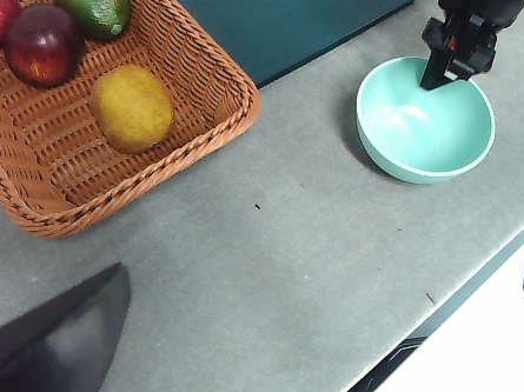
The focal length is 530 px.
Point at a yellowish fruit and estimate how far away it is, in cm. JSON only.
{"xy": [132, 107], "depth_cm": 41.2}
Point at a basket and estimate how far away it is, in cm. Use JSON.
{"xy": [15, 181], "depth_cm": 37.0}
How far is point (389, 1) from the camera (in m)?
0.590
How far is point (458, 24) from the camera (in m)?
0.441
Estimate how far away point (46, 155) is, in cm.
43.1
